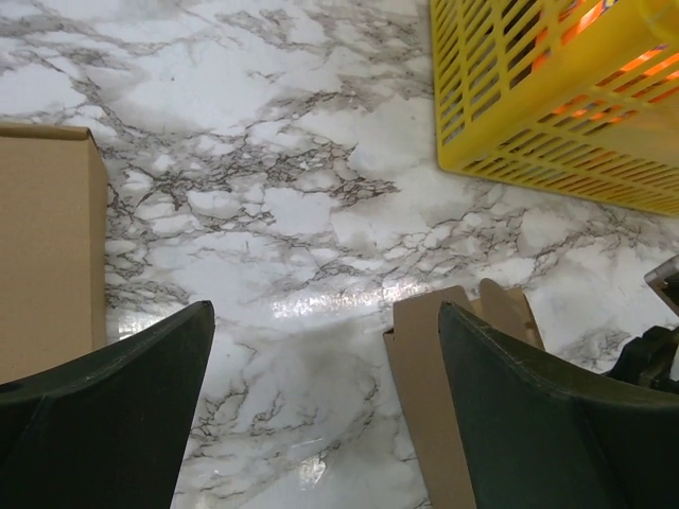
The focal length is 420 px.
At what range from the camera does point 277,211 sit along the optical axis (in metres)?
0.339

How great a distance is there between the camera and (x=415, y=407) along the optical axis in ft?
1.057

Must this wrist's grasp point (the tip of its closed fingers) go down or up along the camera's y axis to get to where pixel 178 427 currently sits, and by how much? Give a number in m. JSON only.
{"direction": "down", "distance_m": 0.030}

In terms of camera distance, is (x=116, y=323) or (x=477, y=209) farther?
(x=477, y=209)

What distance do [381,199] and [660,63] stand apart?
0.212m

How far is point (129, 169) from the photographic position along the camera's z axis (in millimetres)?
305

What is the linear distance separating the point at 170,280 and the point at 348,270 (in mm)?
139

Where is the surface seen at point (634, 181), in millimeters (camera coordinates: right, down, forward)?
(283, -75, 398)

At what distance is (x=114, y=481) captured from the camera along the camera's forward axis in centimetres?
8.6

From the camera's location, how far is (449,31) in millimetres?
390

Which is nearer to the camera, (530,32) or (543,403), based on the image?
(543,403)

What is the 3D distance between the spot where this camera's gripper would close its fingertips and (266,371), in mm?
179

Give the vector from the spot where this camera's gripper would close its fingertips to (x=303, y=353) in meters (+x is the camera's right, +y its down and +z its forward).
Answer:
(-0.023, 0.054, 0.172)

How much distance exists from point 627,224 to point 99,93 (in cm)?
55.9

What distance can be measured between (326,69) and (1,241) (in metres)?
0.289

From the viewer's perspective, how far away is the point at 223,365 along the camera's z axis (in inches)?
11.76

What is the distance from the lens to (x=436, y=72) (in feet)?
1.357

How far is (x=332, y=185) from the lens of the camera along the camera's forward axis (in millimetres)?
362

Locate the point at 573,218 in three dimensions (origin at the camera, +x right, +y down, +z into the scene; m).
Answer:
(0.257, -0.045, 0.459)

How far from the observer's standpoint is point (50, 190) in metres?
0.237

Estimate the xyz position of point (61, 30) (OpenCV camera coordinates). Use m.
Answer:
(-0.212, -0.173, 0.310)

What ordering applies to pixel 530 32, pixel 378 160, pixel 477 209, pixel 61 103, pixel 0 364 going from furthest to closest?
1. pixel 477 209
2. pixel 378 160
3. pixel 61 103
4. pixel 530 32
5. pixel 0 364

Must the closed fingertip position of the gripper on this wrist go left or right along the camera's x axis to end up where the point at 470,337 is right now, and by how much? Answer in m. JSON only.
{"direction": "right", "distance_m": 0.042}

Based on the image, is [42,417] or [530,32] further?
[530,32]

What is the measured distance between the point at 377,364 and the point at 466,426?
8.78 inches

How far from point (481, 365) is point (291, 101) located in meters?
0.319

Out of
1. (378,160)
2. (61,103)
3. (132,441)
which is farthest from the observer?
(378,160)
